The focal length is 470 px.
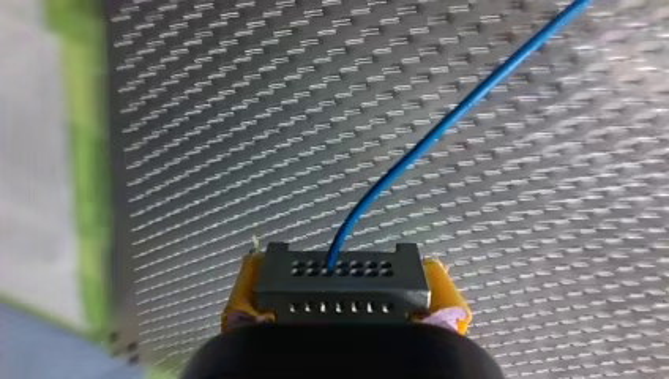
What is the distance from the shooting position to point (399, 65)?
0.328m

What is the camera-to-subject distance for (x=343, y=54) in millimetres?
334

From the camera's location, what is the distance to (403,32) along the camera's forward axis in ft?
1.033

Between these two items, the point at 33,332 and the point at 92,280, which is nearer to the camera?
the point at 92,280

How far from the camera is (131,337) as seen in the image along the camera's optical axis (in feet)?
2.051

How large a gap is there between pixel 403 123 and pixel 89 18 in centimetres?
25.9

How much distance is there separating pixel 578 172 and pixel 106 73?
378mm

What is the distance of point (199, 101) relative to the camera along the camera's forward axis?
0.389 m

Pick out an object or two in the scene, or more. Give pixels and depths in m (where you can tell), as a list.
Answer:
- table [237, 142]: 0.402 m
- blue cable [441, 131]

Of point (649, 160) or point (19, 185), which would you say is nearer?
point (649, 160)

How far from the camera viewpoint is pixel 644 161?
318 millimetres

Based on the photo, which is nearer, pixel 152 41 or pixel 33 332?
pixel 152 41

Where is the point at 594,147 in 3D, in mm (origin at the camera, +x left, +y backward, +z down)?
(-174, -322, -37)

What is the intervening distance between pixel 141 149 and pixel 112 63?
0.079 metres

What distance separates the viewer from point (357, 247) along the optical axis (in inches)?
16.93

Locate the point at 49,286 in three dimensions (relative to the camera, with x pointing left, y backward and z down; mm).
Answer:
(371, -617, 108)

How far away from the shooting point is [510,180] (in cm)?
35.2

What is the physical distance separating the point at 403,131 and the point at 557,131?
10.5cm
